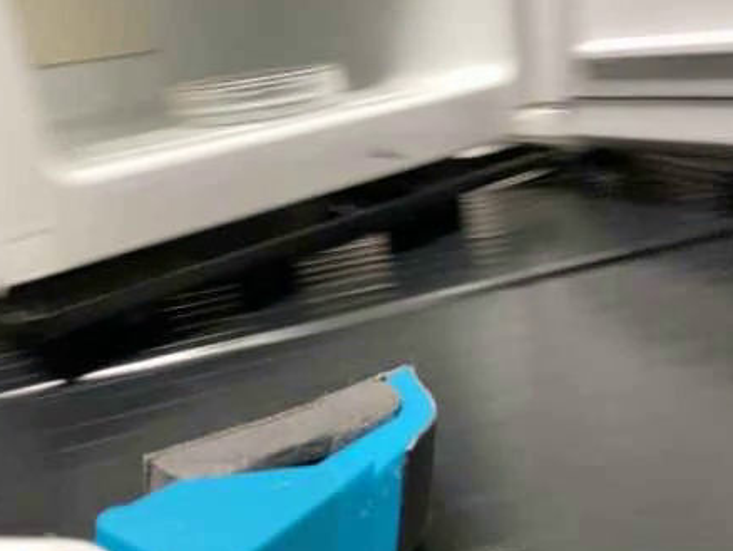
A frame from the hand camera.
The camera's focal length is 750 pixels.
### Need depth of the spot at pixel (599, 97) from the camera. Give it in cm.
39.6 centimetres

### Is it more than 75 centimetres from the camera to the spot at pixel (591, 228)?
No

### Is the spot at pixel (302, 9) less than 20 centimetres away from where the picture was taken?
No

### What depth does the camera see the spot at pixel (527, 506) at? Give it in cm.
17.5 centimetres

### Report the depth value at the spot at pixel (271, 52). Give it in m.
0.598 metres

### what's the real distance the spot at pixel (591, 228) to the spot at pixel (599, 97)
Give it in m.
0.072 metres

